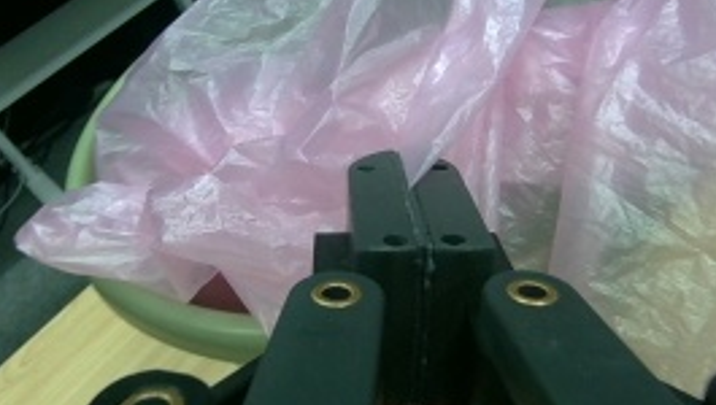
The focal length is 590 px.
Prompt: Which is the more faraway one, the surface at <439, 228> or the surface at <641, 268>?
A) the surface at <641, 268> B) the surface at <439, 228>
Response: A) the surface at <641, 268>

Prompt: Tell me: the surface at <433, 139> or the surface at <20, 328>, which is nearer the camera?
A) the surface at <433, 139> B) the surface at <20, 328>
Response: A) the surface at <433, 139>

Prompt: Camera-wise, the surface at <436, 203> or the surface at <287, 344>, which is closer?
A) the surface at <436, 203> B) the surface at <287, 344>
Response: B) the surface at <287, 344>

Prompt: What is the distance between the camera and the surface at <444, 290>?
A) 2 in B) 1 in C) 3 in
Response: C) 3 in

